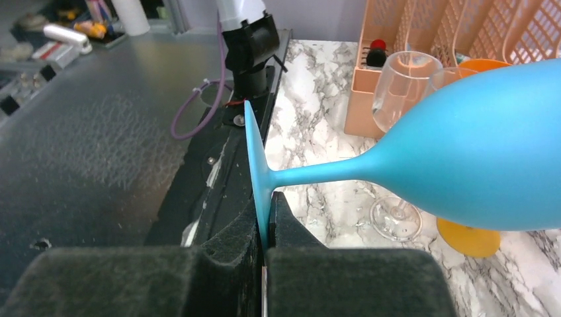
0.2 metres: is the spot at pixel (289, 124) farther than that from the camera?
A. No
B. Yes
B. Yes
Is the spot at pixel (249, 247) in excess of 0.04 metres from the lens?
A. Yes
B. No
A. Yes
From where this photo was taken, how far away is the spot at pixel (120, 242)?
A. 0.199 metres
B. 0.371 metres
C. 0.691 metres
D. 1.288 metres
B. 0.371 metres
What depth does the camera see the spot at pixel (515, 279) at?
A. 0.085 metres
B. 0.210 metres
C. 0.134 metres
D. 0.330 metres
D. 0.330 metres
